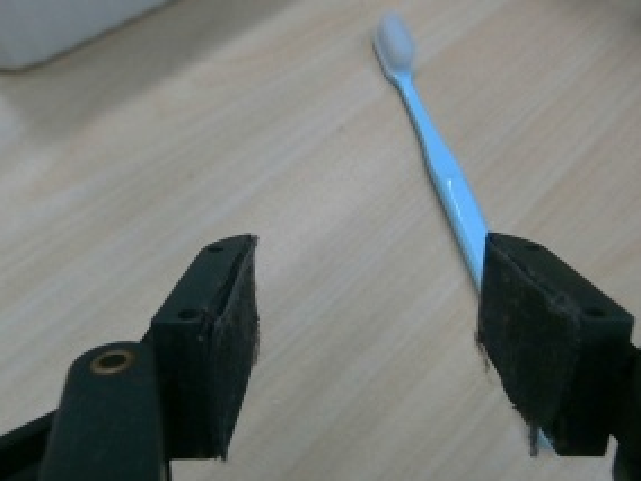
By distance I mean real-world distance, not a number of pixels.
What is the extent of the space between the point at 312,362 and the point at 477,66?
16.0 centimetres

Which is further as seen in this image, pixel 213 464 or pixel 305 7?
pixel 305 7

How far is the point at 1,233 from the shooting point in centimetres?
17.6

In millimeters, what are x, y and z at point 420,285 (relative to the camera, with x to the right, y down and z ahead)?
(37, 17, 181)

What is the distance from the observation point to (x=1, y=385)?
0.510ft

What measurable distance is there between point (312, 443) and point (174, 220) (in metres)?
0.093

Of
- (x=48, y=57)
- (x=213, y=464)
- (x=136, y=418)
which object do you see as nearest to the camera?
(x=136, y=418)

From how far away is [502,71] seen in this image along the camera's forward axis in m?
0.231

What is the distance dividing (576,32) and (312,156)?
161 millimetres

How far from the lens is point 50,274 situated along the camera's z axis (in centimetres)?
17.1

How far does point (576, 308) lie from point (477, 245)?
11.5cm

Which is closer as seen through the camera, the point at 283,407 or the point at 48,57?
the point at 283,407

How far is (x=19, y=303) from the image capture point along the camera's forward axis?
0.166 m

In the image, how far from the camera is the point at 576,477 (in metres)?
0.158

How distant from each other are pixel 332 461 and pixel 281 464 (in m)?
0.016

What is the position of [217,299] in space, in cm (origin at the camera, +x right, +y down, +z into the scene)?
(-1.6, 0.9, 7.7)

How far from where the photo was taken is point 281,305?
174 mm

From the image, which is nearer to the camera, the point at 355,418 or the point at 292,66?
the point at 355,418

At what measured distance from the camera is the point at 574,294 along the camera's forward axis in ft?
0.244

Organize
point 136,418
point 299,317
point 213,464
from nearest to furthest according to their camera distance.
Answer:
point 136,418 → point 213,464 → point 299,317

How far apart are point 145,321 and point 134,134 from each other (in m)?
0.078

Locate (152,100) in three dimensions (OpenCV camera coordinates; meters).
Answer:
(-0.070, -0.058, 0.205)

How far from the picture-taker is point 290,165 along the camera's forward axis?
198mm
